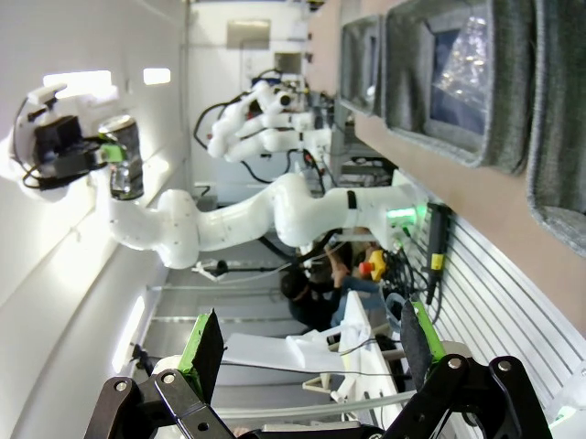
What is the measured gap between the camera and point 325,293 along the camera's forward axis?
2.911 metres

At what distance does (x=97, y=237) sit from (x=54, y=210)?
641mm

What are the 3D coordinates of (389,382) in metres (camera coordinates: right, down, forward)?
(0.275, 0.432, 0.841)

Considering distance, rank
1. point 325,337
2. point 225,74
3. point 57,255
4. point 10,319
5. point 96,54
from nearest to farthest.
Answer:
point 325,337 < point 10,319 < point 57,255 < point 96,54 < point 225,74

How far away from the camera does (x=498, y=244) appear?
372mm

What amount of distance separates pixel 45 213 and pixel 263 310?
2.785 metres

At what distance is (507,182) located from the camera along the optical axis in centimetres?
35.0

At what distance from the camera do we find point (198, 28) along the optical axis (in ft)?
15.676

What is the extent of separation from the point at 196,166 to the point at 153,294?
2.563m

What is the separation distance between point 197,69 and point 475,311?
5.600 metres

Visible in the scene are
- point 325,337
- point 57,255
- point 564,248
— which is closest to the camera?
point 564,248

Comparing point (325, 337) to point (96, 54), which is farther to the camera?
point (96, 54)

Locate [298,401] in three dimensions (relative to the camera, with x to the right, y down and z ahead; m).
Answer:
(0.078, 1.680, 2.961)

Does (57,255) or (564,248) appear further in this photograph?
(57,255)

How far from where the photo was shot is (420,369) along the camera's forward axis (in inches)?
4.25

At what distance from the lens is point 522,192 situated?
323 mm

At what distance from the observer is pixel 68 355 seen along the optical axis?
1.912m

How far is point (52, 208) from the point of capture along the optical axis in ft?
6.196

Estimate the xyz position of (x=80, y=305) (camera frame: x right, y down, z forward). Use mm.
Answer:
(-1626, 604, 2188)

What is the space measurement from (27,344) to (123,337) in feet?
4.547

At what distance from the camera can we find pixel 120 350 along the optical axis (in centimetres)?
273.7

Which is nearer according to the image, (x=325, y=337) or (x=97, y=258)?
(x=325, y=337)

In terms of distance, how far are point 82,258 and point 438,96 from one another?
8.573ft
